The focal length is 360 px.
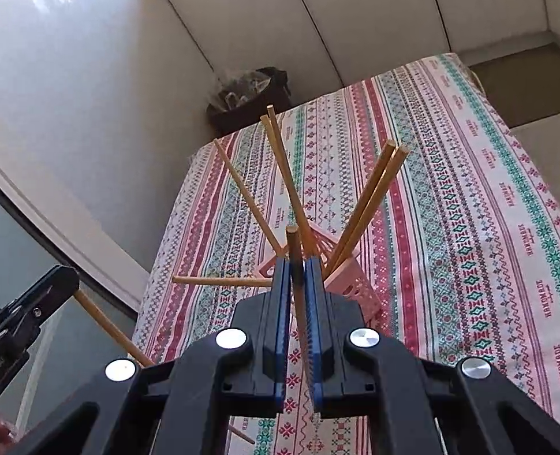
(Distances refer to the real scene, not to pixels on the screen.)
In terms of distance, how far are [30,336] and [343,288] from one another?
0.822 ft

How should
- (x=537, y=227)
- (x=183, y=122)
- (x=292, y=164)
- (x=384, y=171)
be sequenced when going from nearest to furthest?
(x=384, y=171), (x=537, y=227), (x=292, y=164), (x=183, y=122)

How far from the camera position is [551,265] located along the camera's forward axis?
0.28 m

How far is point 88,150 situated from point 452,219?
670 mm

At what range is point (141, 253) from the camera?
73.7cm

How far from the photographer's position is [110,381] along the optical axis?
6.5 cm

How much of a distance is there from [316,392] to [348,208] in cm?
42.4

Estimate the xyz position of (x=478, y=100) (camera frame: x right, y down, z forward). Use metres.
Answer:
(0.318, -0.196, 0.478)

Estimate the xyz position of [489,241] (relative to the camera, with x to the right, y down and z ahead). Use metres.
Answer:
(0.224, 0.021, 0.336)

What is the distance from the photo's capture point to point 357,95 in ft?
2.13

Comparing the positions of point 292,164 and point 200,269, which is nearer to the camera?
point 200,269

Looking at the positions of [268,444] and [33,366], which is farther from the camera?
[33,366]

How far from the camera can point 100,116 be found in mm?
689

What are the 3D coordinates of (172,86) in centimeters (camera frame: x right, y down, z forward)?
(-32.3, -40.7, 95.5)

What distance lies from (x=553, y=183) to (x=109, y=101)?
3.462 feet

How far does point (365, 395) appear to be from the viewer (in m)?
0.07

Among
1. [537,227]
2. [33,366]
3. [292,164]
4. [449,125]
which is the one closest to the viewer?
[537,227]

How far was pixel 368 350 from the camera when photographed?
3.01 inches

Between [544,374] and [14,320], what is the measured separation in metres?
0.38

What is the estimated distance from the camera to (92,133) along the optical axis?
663 millimetres

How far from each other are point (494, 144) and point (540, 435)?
47.1cm

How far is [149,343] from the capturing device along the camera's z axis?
1.604 ft

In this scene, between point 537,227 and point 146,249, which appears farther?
point 146,249
